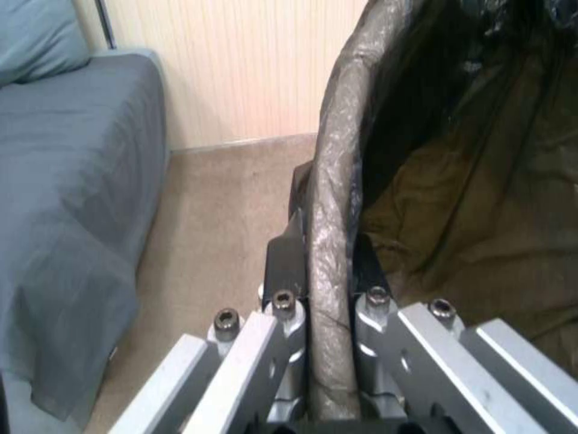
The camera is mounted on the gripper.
The spot at (244, 202) sits 0.888 meters from the camera.
The estimated depth of the spot at (267, 97) from the camera is 1.046 meters.
The spot at (348, 78) has a depth from the camera of 0.117 meters.
Of the spot at (291, 37) and the spot at (155, 287), nearest the camera position is the spot at (155, 287).
Measured point to point, the spot at (267, 97) and the spot at (155, 287) are 0.617 meters apart.
The spot at (128, 124) lies at roughly 0.605 meters from the camera.
As far as I can tell, the spot at (31, 374) is 0.320 meters from the camera.
